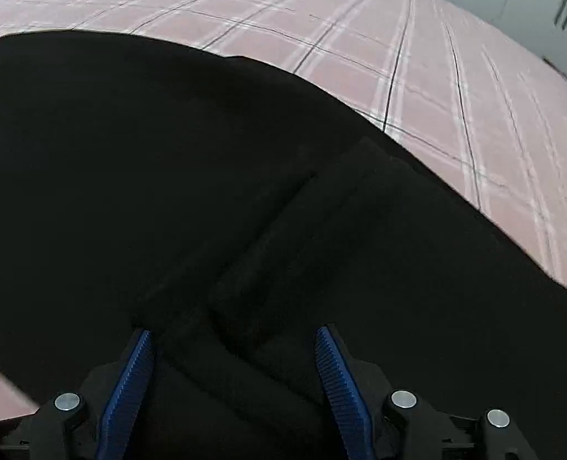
In three-dimensional space, how far apart are the spot at pixel (x=315, y=58) and the spot at pixel (x=305, y=68)?
A) 2.9 cm
B) 1.7 cm
A)
What's the z-distance of the spot at pixel (x=314, y=36) from the camera?
A) 18.1 cm
B) 34.2 cm
B)
Which is nearest the camera out of the spot at pixel (x=305, y=68) and the spot at pixel (x=189, y=85)?
A) the spot at pixel (x=189, y=85)
B) the spot at pixel (x=305, y=68)
A)
What's the distance from my viewpoint to the spot at pixel (x=315, y=58)?
A) 21.4 cm
B) 30.7 cm
B)
